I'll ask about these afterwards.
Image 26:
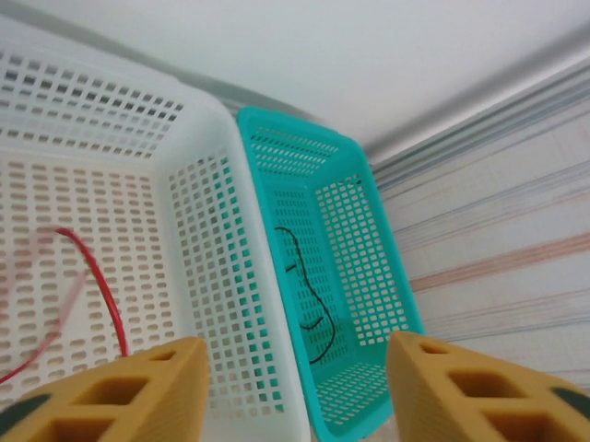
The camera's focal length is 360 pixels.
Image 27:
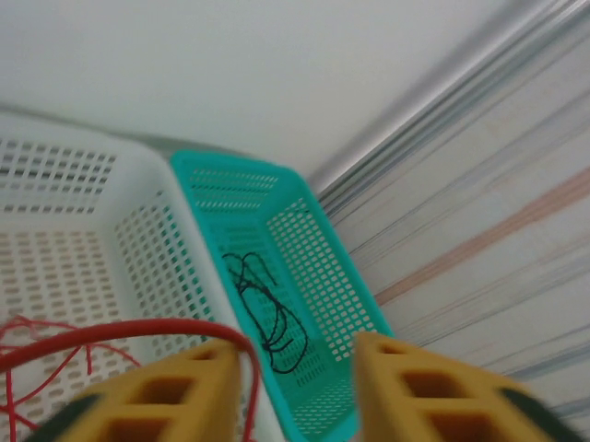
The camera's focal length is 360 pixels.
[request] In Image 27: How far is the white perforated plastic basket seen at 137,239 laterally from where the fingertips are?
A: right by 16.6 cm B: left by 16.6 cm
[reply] B: left by 16.6 cm
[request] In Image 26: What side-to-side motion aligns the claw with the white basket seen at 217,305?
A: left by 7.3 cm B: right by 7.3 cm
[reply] A: left by 7.3 cm
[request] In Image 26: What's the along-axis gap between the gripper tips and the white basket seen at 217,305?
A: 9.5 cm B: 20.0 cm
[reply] B: 20.0 cm
